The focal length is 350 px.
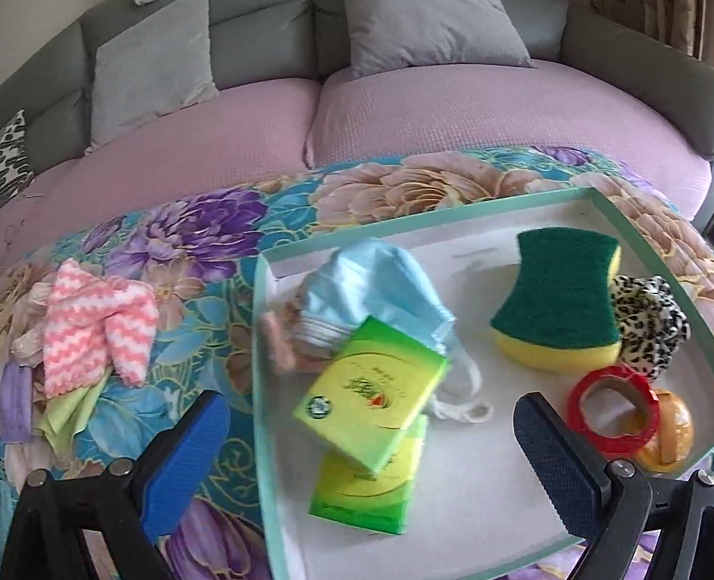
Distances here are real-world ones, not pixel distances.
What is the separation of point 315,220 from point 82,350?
245 mm

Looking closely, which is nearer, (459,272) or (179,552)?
(179,552)

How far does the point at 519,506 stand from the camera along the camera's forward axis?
142mm

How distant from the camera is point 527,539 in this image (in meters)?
0.130

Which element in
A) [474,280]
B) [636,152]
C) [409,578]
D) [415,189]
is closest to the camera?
[409,578]

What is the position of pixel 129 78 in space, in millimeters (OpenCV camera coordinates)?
(-574, -529, 612)

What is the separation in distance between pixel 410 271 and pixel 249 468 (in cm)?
14.9

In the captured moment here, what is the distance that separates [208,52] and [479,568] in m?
1.002

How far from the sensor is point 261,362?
0.199 meters

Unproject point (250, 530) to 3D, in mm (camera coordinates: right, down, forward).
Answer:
(-61, 136, 156)

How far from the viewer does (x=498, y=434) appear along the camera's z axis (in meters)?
0.169

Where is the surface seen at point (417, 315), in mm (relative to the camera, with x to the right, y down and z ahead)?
(31, 13, 178)

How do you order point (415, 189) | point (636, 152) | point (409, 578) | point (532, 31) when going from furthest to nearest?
point (532, 31) → point (636, 152) → point (415, 189) → point (409, 578)

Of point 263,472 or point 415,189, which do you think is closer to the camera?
point 263,472

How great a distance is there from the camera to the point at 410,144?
0.419 m

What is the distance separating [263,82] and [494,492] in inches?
35.61

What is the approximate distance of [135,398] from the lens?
0.215 meters

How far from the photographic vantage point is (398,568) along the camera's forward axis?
134mm

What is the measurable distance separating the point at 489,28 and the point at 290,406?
2.643ft

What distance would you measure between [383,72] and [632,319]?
2.172 feet

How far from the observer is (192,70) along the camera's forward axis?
2.103ft

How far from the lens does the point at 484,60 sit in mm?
586

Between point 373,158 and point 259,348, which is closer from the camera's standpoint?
point 259,348
